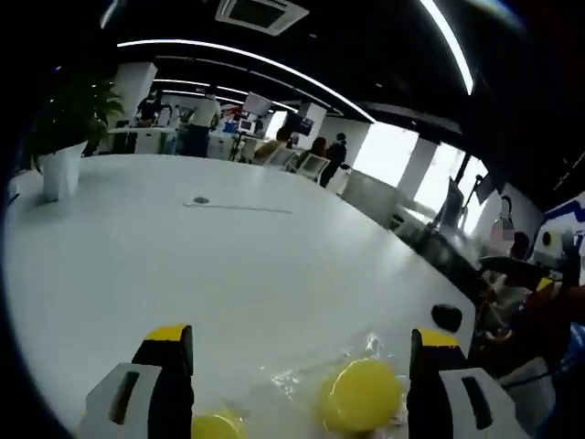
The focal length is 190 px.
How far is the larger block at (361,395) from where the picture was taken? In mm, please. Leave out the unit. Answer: 118
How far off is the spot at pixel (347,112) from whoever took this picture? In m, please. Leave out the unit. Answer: 5.021
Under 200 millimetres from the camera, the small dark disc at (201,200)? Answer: No
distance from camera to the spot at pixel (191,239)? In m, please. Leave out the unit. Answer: 0.281
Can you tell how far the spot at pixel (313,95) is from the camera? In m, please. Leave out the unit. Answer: 4.623
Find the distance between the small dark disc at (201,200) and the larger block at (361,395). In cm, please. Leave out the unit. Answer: 46.8
